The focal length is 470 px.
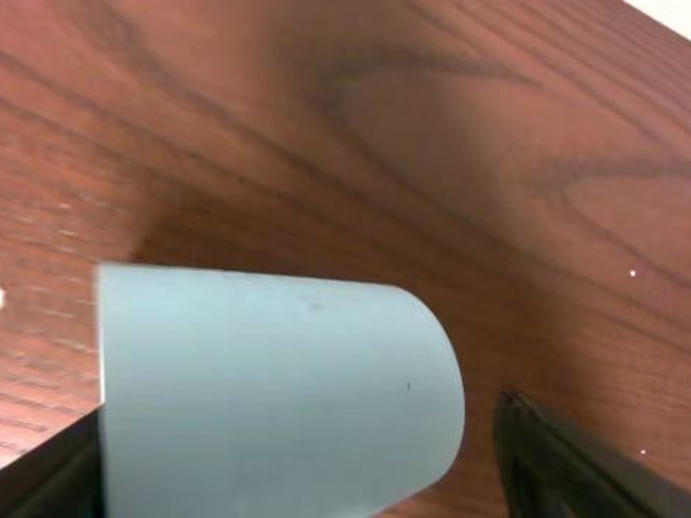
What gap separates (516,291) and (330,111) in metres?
0.106

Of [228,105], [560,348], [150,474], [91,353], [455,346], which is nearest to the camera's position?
[150,474]

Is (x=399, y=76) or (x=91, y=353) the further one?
(x=399, y=76)

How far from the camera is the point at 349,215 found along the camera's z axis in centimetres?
17.5

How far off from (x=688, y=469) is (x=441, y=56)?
0.221 meters

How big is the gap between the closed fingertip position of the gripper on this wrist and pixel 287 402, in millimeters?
19

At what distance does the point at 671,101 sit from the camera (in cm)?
24.9

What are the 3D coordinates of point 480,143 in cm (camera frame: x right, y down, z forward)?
(5.6, -4.9, 20.1)

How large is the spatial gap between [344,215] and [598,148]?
13.5 cm

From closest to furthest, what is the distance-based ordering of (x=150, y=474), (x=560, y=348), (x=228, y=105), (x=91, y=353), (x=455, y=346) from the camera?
1. (x=150, y=474)
2. (x=91, y=353)
3. (x=228, y=105)
4. (x=455, y=346)
5. (x=560, y=348)

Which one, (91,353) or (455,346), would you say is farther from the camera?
(455,346)

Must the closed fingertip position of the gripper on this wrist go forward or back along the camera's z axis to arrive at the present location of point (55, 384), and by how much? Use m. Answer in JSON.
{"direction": "forward", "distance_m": 0.038}

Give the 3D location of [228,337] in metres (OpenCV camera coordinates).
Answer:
(-0.020, 0.014, 0.080)

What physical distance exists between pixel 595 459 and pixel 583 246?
0.172 m

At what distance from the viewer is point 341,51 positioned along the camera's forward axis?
0.592 feet

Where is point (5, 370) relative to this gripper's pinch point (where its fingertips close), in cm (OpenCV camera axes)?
(-9.2, -0.2, 3.4)

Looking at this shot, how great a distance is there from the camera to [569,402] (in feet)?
0.675

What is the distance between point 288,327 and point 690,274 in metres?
0.238

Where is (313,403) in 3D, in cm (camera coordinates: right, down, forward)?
(-0.6, 2.5, 8.2)

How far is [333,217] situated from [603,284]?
13.3cm

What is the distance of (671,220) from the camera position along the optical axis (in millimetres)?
241

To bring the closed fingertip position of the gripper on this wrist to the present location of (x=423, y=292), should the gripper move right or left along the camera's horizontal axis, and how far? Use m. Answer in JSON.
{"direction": "right", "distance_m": 0.037}

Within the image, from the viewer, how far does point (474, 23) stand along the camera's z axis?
0.677ft

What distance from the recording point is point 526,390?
0.650 ft

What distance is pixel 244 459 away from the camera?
73mm

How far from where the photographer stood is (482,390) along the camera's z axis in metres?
0.190

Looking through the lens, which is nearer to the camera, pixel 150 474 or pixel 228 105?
pixel 150 474
